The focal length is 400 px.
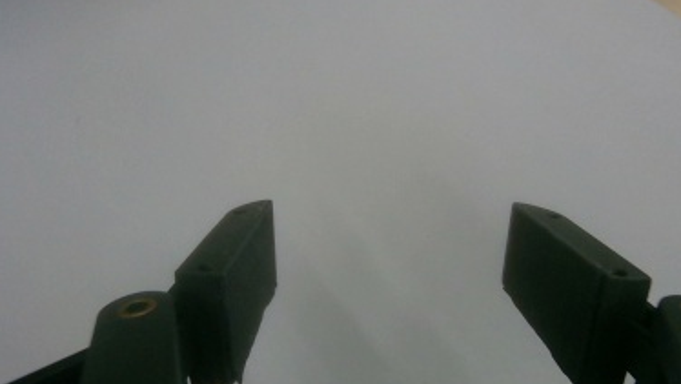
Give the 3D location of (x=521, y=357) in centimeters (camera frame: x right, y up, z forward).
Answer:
(7.8, -7.2, 16.6)

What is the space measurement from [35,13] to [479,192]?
0.277 metres

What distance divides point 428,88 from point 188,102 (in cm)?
14.0

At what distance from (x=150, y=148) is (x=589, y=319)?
7.84 inches

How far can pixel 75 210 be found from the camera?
0.183 metres

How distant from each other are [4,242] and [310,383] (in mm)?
143

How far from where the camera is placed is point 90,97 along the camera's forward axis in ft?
0.705

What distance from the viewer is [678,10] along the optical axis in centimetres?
32.8

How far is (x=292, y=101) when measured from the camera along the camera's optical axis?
0.227 metres

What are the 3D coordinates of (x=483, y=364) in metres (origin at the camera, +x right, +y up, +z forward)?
(0.061, -0.073, 0.164)

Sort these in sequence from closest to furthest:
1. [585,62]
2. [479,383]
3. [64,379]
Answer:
1. [64,379]
2. [479,383]
3. [585,62]

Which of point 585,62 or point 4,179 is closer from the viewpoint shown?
point 4,179

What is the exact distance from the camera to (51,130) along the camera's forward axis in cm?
20.3

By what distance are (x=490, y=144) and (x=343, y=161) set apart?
8.7 cm

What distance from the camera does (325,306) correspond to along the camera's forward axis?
171 millimetres

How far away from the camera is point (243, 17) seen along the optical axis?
25.8 centimetres

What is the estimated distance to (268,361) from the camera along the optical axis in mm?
158

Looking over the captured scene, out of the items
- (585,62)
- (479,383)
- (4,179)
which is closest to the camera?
(479,383)

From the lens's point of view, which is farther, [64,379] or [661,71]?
[661,71]

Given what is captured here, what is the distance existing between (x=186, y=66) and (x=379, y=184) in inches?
5.19

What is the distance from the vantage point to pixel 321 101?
229mm

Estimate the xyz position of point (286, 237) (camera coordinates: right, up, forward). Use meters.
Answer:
(-0.025, -0.021, 0.185)

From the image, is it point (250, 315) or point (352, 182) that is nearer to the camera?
point (250, 315)
